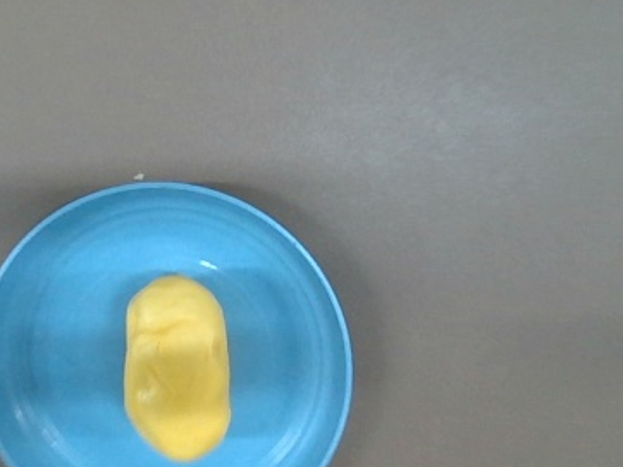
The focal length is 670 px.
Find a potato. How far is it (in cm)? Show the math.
Location: (178, 364)
Opposite edges: (178, 274), (178, 460)
Apparent size = 460 - 274 = 186 px
Physical size: about 8.8 cm
Distance from the camera = focal length * physical size / apparent size = 670 * 8.8 / 186 = 31.7 cm
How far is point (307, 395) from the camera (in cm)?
35.3
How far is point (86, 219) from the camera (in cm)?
34.3
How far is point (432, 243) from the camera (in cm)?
34.9
